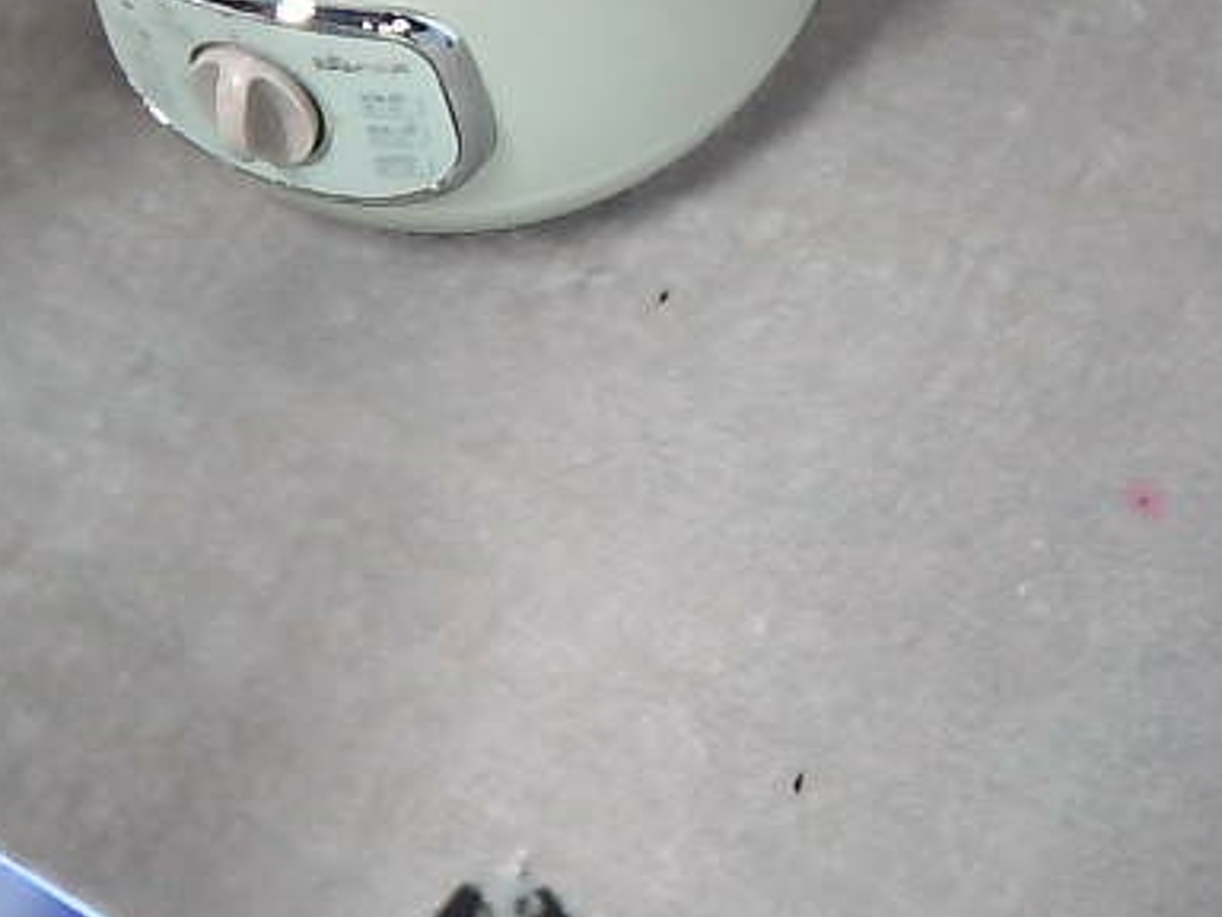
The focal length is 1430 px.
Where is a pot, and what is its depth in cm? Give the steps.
Position in the image: (587, 74)
Edge pixels: (112, 57), (784, 57)
Size in pixels = 784 − 112 = 672 px
Physical size ≈ 20.3 cm
Distance from the camera = focal length × physical size / size in pixels = 1430 × 20.3 / 672 = 43.2 cm
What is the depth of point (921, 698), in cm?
41.3
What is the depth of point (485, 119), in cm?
39.9
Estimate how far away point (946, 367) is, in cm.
44.4
